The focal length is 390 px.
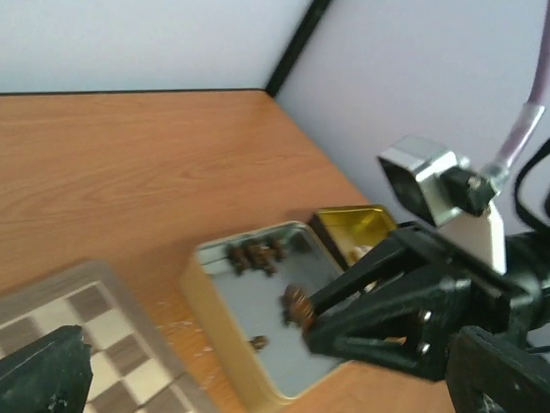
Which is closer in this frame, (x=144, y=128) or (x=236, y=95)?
(x=144, y=128)

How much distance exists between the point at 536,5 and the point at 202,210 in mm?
584

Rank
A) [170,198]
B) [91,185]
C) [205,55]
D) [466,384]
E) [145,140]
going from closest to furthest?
[466,384], [91,185], [170,198], [145,140], [205,55]

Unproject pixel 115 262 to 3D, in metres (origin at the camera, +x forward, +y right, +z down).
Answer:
(0.414, -0.174, 0.061)

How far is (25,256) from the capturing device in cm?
37.1

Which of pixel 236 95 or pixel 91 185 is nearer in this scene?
pixel 91 185

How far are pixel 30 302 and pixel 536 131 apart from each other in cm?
72.2

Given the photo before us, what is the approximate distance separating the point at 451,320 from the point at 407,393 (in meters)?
0.343

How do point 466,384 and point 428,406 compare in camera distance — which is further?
point 428,406

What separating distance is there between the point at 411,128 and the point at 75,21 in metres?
0.594

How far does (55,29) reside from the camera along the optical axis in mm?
502

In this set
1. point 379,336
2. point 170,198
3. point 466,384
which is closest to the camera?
point 466,384

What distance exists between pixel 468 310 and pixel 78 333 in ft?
0.624

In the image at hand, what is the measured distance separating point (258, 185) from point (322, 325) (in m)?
0.437

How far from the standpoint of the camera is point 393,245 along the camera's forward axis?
0.776ft

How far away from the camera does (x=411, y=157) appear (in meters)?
0.201

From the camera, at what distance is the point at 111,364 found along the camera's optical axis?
0.320 metres

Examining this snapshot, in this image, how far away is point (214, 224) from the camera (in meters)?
0.525

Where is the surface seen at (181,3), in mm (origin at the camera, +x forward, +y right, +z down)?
(599, -147, -318)

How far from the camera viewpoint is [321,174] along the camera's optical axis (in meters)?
0.749

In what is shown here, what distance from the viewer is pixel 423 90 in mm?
719

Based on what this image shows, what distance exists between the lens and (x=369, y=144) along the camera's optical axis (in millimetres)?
812

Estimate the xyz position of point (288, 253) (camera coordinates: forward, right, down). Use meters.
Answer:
(0.551, 0.019, 0.067)
